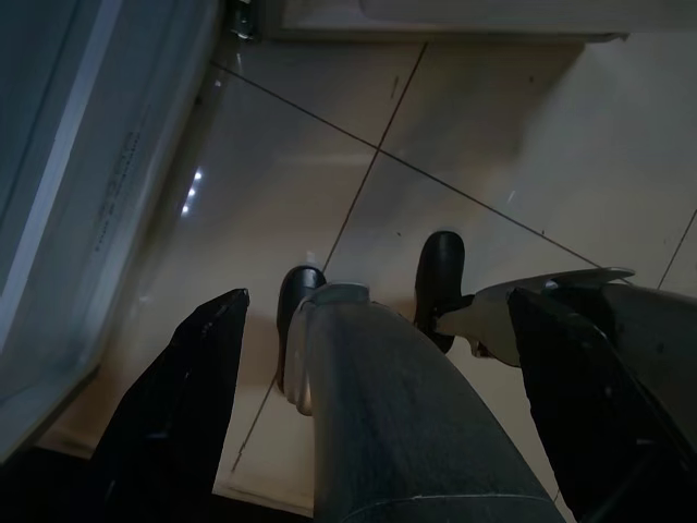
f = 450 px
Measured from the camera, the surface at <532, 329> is 10.3 cm away.
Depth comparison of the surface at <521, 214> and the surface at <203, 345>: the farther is the surface at <521, 214>.
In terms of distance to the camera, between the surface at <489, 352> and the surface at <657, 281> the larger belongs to the surface at <657, 281>.
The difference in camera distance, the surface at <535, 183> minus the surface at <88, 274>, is 20.5 cm.
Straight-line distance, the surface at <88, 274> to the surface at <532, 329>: 49.4 cm.
